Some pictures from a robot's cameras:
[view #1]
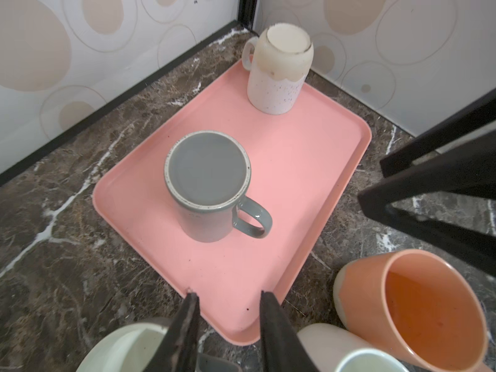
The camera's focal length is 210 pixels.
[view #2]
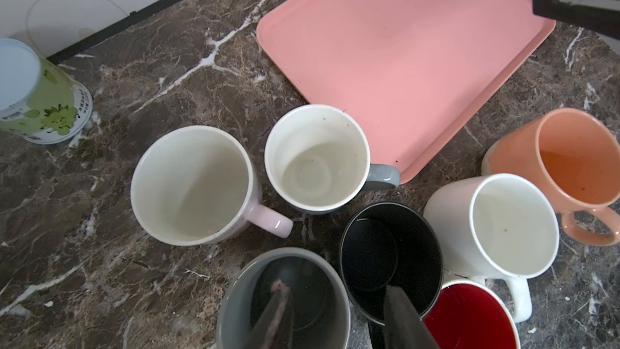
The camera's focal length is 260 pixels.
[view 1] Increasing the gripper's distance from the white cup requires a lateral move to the left.
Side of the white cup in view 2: left.
